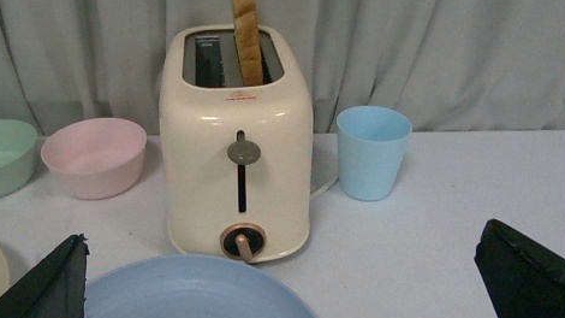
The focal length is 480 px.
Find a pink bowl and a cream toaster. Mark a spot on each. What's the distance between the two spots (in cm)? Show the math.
Pink bowl: at (94, 154), depth ~ 59.4 cm
Cream toaster: at (236, 141), depth ~ 35.9 cm
Offset across the image ~ 17.1 cm
Depth offset = 59.4 - 35.9 = 23.5 cm
Straight-line distance = sqrt(offset across the image**2 + depth offset**2) = sqrt(17.1**2 + 23.5**2) = 29.1 cm
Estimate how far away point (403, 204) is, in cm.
51.3
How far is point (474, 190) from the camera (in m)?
0.530
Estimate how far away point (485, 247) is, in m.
0.096
